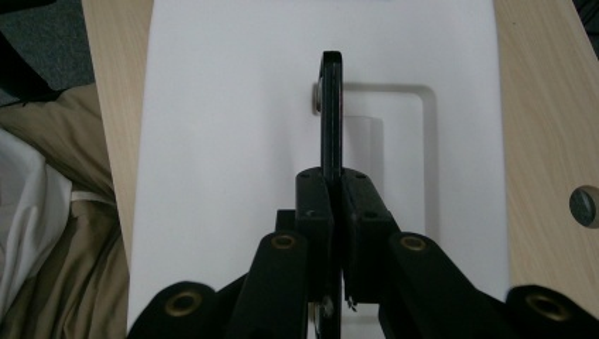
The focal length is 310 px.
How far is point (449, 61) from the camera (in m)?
0.140
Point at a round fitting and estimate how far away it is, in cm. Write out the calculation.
Pixel: (586, 205)
Opposite edges: (584, 185), (584, 225)
Size in pixels = 225 − 185 = 40 px
Actual size ≈ 4.6 cm
Distance from the camera = focal length × actual size ÷ size in pixels = 310 × 4.6 ÷ 40 = 35.6 cm
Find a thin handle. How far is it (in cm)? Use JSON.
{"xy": [332, 106], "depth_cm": 9.3}
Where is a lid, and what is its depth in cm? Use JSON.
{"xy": [228, 127], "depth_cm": 14.5}
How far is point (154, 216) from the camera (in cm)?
14.1
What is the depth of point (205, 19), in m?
0.152
